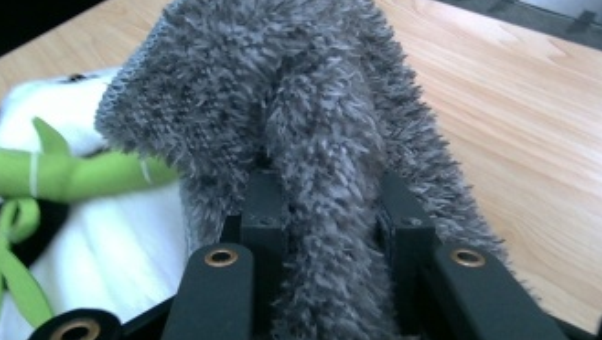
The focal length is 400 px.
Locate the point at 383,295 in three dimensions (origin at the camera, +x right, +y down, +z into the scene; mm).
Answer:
(16, 24, 77)

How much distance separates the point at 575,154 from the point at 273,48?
0.789 ft

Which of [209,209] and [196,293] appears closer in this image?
[196,293]

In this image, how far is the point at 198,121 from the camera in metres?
0.096

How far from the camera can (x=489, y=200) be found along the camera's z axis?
0.791ft

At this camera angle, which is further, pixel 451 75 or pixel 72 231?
pixel 451 75

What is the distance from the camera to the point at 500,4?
4.713 ft

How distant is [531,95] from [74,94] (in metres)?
0.289

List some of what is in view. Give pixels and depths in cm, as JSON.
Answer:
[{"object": "green bamboo sprig", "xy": [21, 174], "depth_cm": 13.3}, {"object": "fuzzy cloth", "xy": [313, 161], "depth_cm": 8.5}]

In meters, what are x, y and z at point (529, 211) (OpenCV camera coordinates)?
(0.132, 0.024, 0.233)

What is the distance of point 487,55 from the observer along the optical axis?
1.054ft

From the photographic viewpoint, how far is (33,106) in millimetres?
162

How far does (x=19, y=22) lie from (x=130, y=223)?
1.946ft

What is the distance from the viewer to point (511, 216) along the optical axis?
0.232 m

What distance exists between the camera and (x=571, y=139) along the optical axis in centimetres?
26.0

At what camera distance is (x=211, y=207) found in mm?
100

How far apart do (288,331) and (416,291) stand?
0.025 meters
